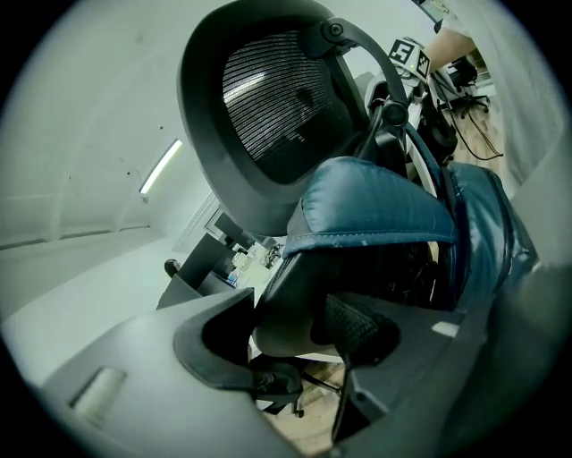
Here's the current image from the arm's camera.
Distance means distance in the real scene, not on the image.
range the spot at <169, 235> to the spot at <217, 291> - 318.8 cm
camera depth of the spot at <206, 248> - 98.2 cm
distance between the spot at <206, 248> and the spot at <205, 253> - 4.4 cm
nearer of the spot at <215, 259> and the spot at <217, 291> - the spot at <217, 291>
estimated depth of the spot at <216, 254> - 102.4 cm
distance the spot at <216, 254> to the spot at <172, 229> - 295.4 cm
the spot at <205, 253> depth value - 97.6 cm
